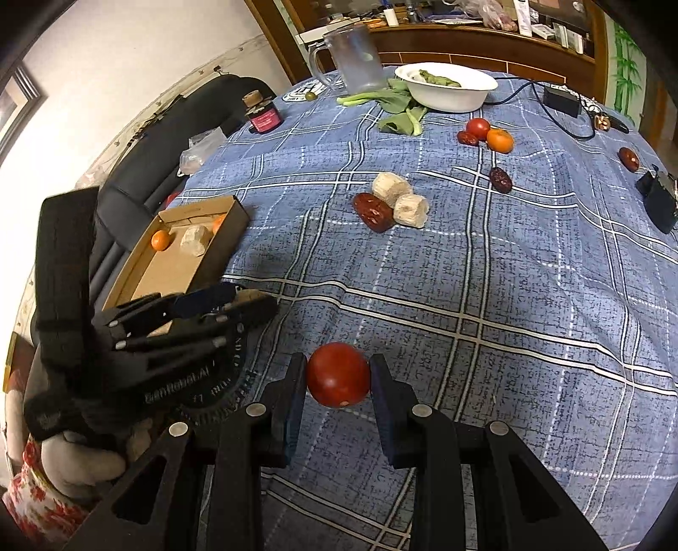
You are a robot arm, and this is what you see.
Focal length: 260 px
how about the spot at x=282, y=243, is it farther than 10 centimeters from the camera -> yes
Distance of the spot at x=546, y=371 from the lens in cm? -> roughly 12.6 centimeters
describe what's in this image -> A wrist-view shot of black gripper fingers around a small red tomato over a blue cloth-covered table, with a second black gripper at left and dates, pale chunks, greens, a white bowl, a small cardboard box and a glass jug around.
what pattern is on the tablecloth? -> It has white plaid-style lines crossing over a blue background covered in small dark print.
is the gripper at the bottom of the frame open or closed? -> Its jaws are partly open, with a small red tomato between the fingertips.
